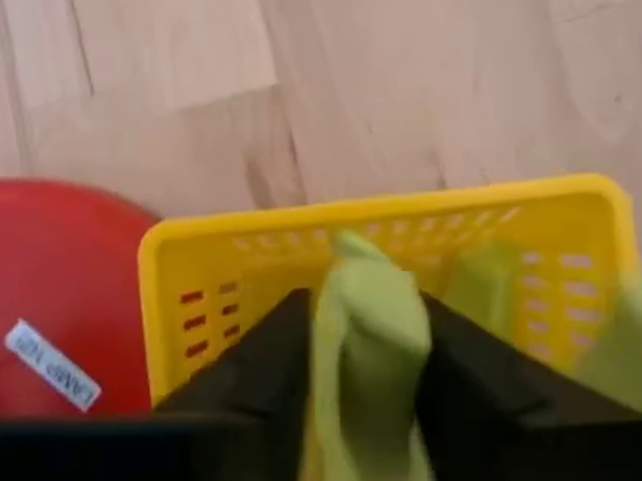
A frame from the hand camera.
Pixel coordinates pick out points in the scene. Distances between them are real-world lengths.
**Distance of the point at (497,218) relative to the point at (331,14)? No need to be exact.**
9 centimetres

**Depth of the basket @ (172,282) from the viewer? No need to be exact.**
11 centimetres

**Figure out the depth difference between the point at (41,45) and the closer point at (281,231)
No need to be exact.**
7 centimetres

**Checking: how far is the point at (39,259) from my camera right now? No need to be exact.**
15 centimetres

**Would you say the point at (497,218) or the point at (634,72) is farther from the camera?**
the point at (634,72)

